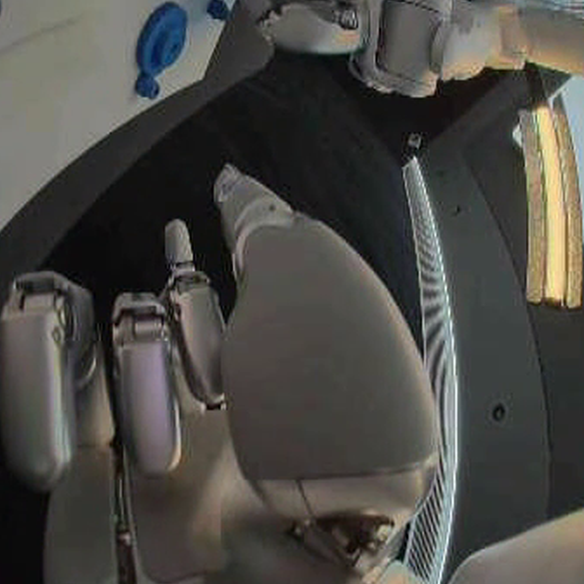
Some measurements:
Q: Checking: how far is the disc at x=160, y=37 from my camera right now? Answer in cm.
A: 13.4 cm.
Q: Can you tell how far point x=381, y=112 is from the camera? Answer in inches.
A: 94.8 in.
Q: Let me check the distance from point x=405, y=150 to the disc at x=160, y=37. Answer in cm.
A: 311.7 cm.
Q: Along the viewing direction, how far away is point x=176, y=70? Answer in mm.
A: 216 mm.
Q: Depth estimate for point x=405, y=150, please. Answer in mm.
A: 2566 mm.
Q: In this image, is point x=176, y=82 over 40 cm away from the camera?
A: No.
